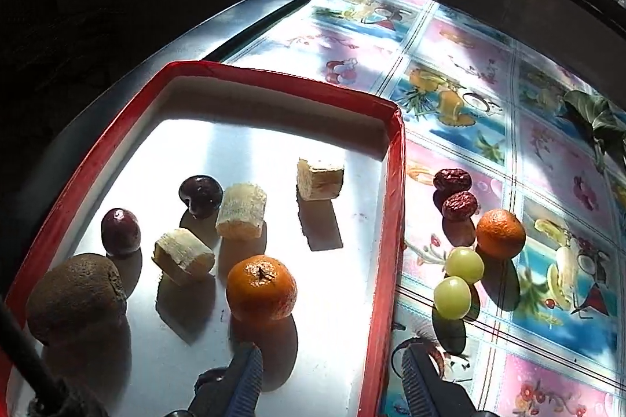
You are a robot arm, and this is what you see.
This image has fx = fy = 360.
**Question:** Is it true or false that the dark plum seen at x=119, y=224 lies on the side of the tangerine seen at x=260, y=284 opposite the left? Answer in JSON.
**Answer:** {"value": "false"}

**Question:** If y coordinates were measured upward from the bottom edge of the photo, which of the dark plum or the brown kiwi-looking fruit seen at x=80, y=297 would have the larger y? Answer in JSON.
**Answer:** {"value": "the dark plum"}

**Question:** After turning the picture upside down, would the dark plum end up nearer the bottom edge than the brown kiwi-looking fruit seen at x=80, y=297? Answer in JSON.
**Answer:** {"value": "yes"}

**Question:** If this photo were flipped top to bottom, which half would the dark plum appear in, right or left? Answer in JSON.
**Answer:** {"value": "left"}

